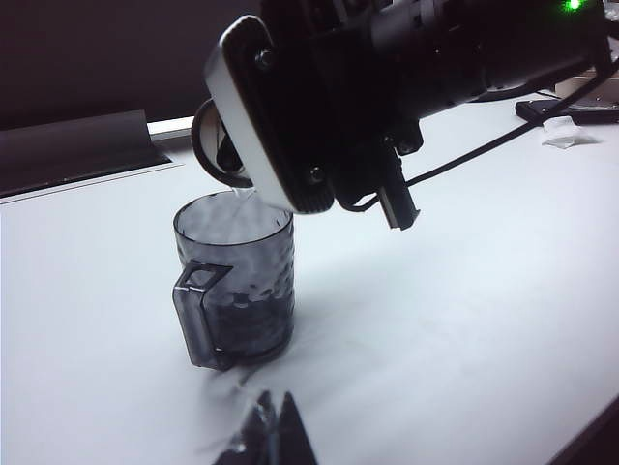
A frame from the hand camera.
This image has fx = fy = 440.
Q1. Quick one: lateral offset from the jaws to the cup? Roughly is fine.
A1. left by 4 centimetres

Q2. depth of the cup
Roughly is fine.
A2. 26 centimetres

